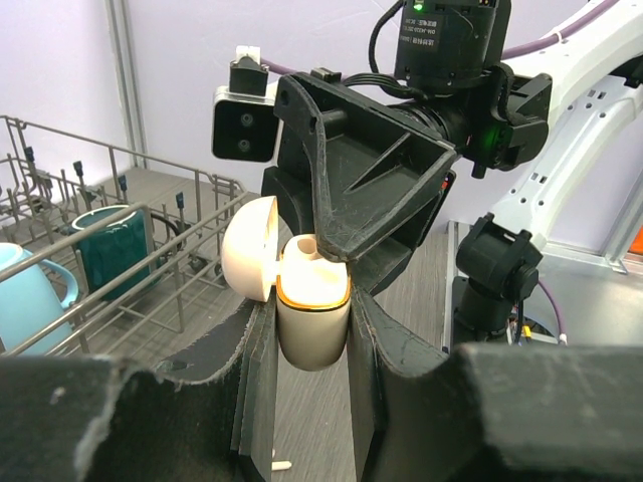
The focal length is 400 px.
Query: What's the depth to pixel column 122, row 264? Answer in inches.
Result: 17.2 inches
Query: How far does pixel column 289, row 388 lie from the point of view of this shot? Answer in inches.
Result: 16.4 inches
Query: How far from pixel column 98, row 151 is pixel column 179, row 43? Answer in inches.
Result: 11.0 inches
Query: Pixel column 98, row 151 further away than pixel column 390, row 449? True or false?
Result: true
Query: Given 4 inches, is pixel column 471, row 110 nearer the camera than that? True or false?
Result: false
